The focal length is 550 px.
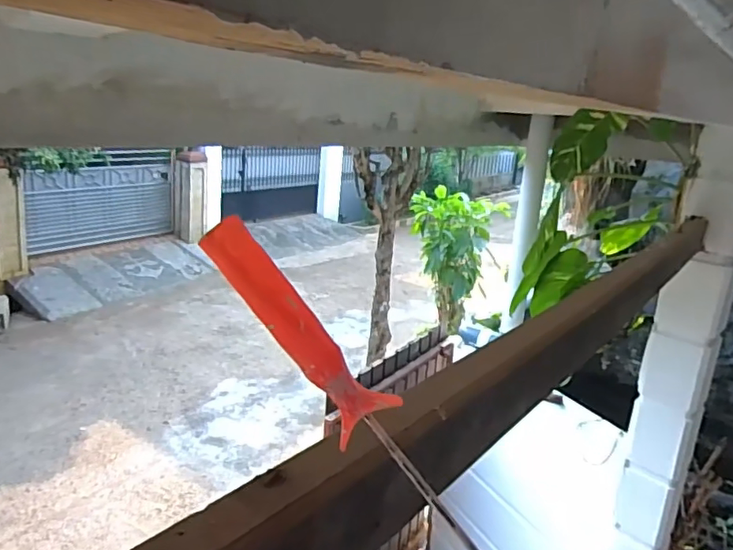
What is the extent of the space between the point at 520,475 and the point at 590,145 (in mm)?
1563

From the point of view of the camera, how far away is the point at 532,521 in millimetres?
2595

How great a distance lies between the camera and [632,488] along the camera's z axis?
211.9cm

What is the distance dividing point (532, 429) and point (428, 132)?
142.5 cm

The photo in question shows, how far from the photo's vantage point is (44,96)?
115.0 centimetres

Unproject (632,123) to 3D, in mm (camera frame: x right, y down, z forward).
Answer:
(962, -550, 1985)

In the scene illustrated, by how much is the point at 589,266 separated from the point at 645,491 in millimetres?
852

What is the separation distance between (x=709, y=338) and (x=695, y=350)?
0.202 ft

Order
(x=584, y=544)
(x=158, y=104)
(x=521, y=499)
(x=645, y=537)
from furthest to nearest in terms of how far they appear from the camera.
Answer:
(x=521, y=499)
(x=584, y=544)
(x=645, y=537)
(x=158, y=104)

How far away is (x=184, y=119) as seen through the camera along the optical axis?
4.771 feet

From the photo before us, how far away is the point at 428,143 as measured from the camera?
2.17m

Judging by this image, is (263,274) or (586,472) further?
(586,472)

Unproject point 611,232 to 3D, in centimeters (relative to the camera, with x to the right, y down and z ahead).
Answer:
(110.0, -19.5, 249.2)

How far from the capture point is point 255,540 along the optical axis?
0.39 metres

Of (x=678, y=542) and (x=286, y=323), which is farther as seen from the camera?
(x=678, y=542)

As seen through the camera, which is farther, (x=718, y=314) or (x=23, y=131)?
(x=718, y=314)

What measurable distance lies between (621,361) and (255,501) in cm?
208.5

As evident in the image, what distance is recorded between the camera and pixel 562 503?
2.44m

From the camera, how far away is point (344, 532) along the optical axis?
18.62 inches

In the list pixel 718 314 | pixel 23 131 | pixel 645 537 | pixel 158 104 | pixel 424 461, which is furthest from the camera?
pixel 645 537

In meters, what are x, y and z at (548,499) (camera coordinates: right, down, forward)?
(0.811, 0.997, 2.525)

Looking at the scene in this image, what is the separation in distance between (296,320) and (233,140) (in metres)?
1.37

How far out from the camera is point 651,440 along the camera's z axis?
2.07m
